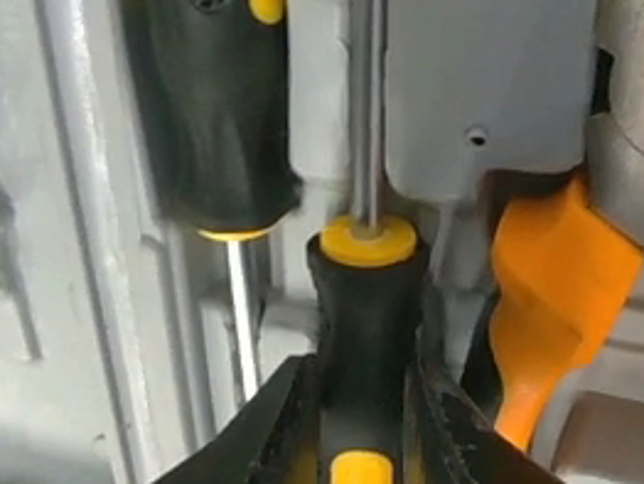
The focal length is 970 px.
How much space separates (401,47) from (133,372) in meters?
0.082

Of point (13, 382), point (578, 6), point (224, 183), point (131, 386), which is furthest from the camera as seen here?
point (13, 382)

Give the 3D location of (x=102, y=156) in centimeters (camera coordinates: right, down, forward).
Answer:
(-3.4, -1.3, 15.0)

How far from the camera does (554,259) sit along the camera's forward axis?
0.425 feet

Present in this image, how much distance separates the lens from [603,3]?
0.382 feet

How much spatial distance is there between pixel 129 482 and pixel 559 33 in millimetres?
124

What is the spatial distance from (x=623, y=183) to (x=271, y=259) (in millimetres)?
60

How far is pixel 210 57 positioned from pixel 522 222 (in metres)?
0.049

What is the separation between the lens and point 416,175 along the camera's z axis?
0.444 ft

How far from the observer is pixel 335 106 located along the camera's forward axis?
135 millimetres

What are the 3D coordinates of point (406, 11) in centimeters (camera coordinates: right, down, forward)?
(1.1, -3.0, 12.4)

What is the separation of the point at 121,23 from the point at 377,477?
0.256 ft

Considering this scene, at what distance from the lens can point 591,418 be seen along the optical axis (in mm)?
153

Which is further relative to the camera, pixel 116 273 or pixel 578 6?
pixel 116 273

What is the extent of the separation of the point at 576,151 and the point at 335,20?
3.6 cm

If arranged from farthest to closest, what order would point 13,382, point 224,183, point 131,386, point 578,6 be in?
point 13,382
point 131,386
point 224,183
point 578,6

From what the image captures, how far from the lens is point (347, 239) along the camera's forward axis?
139 mm

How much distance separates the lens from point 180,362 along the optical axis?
17.0cm

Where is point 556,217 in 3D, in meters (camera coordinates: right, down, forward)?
(0.032, -0.003, 0.129)

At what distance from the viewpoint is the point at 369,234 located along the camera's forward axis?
0.138 meters

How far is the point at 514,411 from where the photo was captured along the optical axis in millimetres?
142

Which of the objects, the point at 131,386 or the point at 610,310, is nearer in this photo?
the point at 610,310
